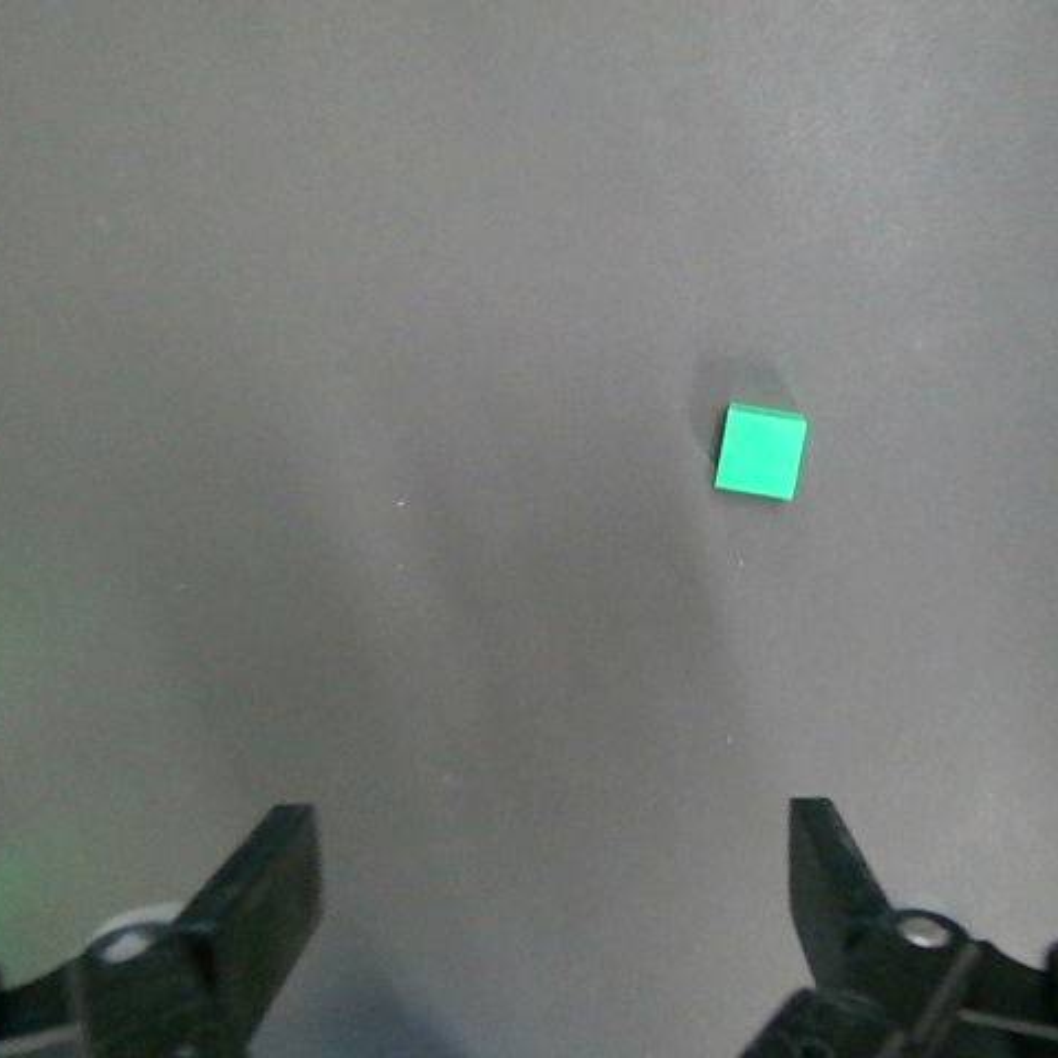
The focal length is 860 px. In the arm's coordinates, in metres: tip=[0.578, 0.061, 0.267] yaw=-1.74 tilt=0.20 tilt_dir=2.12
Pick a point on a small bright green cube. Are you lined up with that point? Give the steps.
Small bright green cube: at (763, 439)
Spot straight below the gripper: (673, 543)
Offset right in the image ≈ 0.043 m
Offset up in the image ≈ 0.055 m
Image right, in the arm's axes = (cos(yaw), sin(yaw)) = (cos(-1.74), sin(-1.74)) = (-0.168, -0.986)
Image up, in the arm's axes = (-sin(yaw), cos(yaw)) = (0.986, -0.168)
Move = offset right · image right + offset up · image up = 0.043 · (-0.168, -0.986) + 0.055 · (0.986, -0.168) = (0.047, -0.052) m
New position = tip + move = (0.578, 0.061) + (0.047, -0.052) = (0.625, 0.009) m
Distance to move = √(0.047² + (-0.052)²) = 0.070 m
Lined up (within 0.02 m)? 0.070 ≥ 0.02, so no
